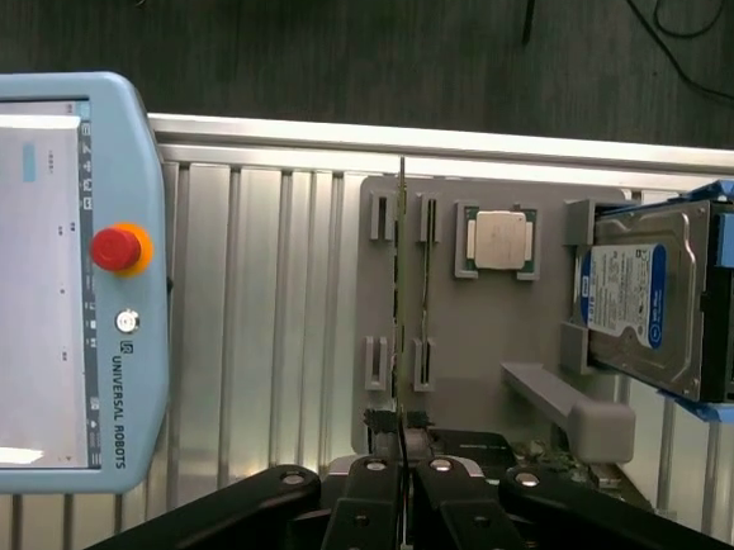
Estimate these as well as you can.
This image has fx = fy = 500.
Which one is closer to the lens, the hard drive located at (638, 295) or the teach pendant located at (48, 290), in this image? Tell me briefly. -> Going with the hard drive.
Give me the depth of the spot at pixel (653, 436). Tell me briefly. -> Around 15.8 inches.
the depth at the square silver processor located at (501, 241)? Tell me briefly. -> Roughly 14.7 inches from the viewpoint.
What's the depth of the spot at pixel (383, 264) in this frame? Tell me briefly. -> Roughly 15.2 inches.
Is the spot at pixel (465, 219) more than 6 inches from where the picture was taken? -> Yes
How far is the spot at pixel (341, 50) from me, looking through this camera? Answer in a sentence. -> The depth is 48.2 inches.
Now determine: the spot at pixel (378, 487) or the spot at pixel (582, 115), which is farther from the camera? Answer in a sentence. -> The spot at pixel (582, 115) is more distant.
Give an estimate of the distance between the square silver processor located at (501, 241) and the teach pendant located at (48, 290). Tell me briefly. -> Straight line: 12.9 inches.
